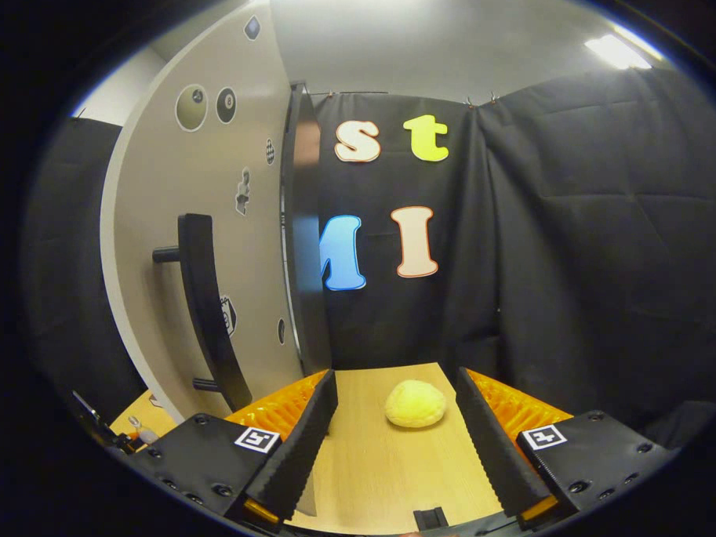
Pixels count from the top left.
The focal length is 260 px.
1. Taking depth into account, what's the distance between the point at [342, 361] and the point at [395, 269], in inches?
Looks like 18.6in.
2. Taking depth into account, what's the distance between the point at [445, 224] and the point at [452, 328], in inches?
Looks like 19.2in.
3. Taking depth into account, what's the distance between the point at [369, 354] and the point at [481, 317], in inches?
Looks like 18.8in.
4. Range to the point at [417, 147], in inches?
About 35.8in.
